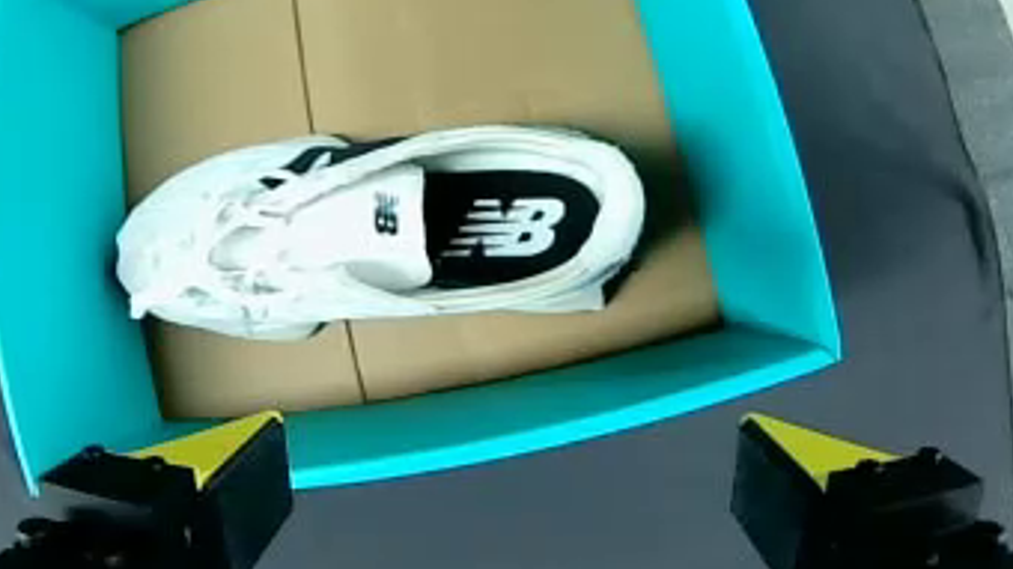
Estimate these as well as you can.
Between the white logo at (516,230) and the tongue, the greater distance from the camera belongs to the white logo.
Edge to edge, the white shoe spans 7.6 centimeters.
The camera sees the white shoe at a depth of 27.1 centimeters.
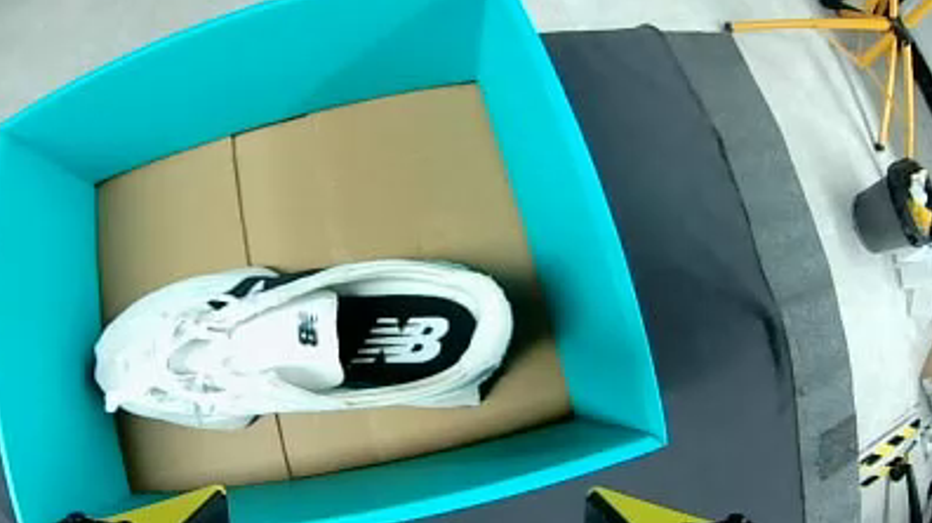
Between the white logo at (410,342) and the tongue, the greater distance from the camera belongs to the white logo.
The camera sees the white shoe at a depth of 27.1 centimeters.
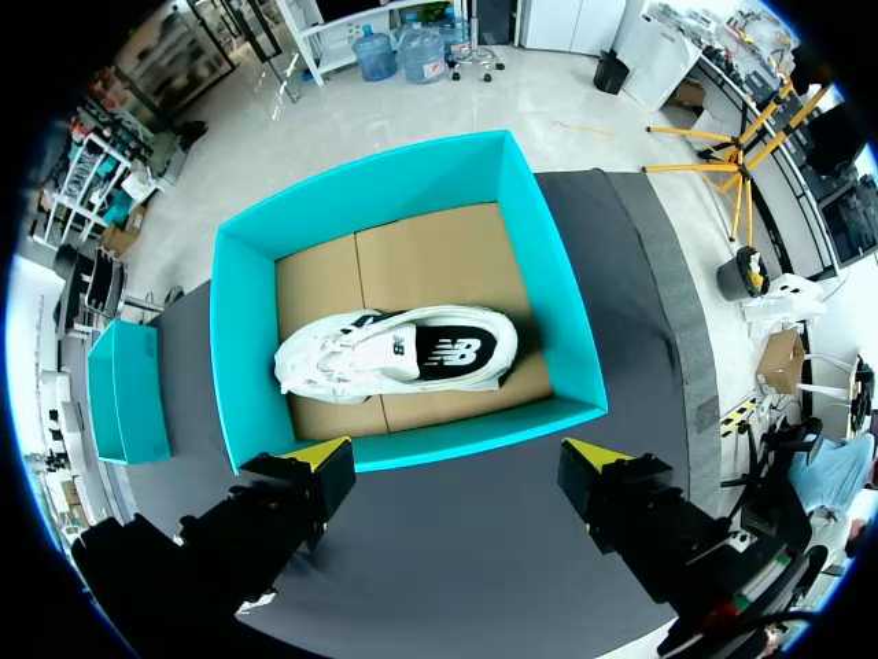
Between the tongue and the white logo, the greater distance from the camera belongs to the white logo.
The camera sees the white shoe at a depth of 27.1 centimeters.
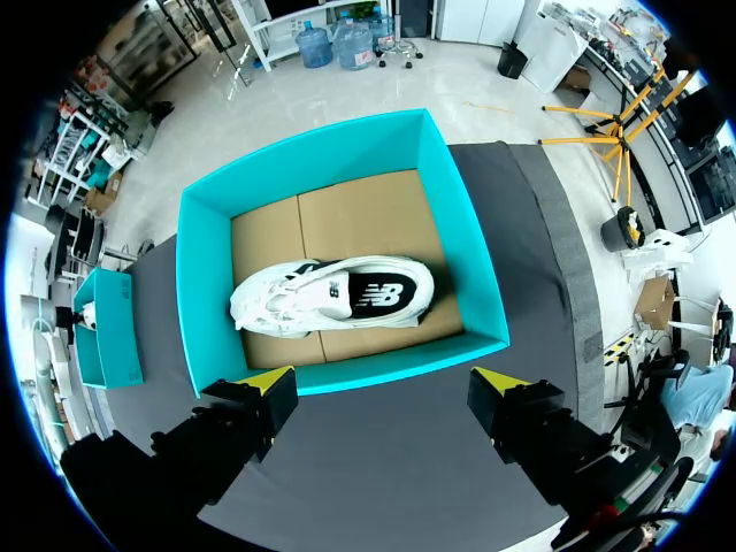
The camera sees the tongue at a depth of 26.3 centimeters.
